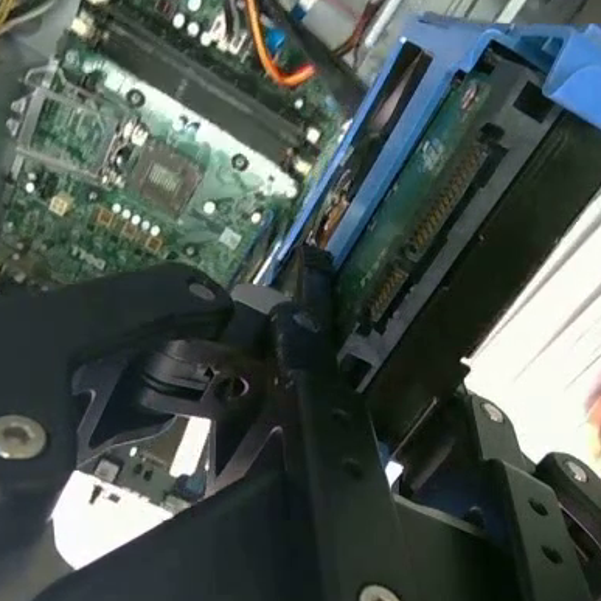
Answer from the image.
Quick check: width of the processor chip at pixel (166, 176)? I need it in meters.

Around 0.040 meters

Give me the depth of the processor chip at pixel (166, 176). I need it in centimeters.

Around 41.0 centimeters

